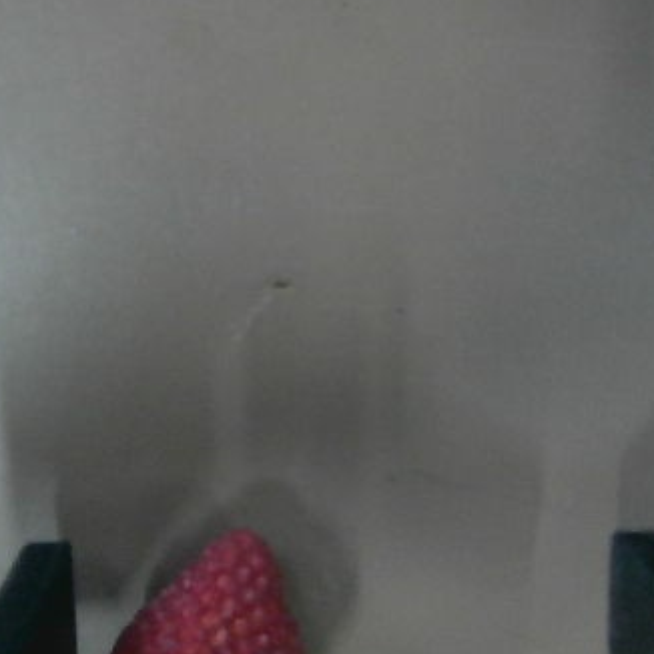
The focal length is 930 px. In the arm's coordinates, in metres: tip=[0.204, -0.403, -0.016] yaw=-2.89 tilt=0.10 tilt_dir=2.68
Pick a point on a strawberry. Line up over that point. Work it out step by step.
Strawberry: pixel (215, 640)
Going straight down, the gripper lands at: (336, 563)
Offset right in the image: about -0.021 m
Offset up in the image: about 0.001 m
Image right, in the arm's axes = (cos(yaw), sin(yaw)) = (cos(-2.89), sin(-2.89)) = (-0.969, -0.249)
Image up, in the arm's axes = (-sin(yaw), cos(yaw)) = (0.249, -0.969)
Move = offset right * image right + offset up * image up = -0.021 * (-0.969, -0.249) + 0.001 * (0.249, -0.969) = (0.021, 0.004) m
Goal = tip + move = (0.204, -0.403) + (0.021, 0.004) = (0.225, -0.399) m
Length of the move = sqrt(0.021^2 + 0.004^2) = 0.021 m
Lined up already (within 0.02 m)? 0.021 >= 0.02, so no
